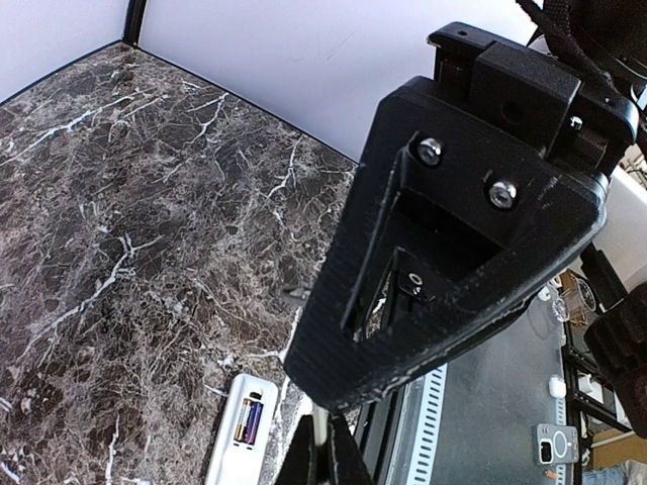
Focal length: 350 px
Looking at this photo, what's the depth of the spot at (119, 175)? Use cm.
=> 41.7 centimetres.
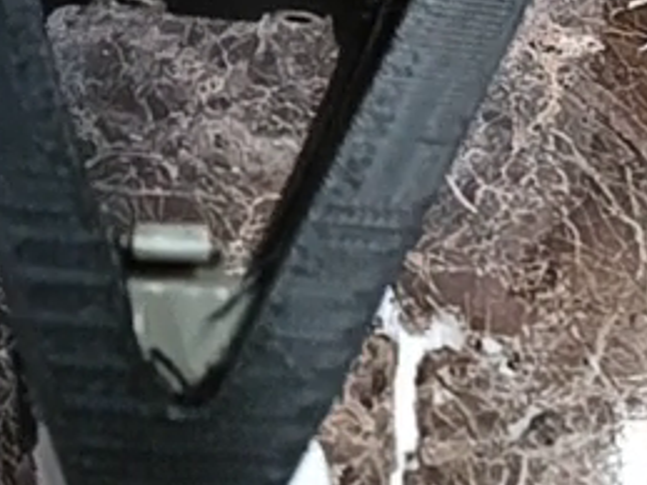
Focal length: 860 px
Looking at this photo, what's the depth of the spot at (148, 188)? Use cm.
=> 24.6 centimetres.
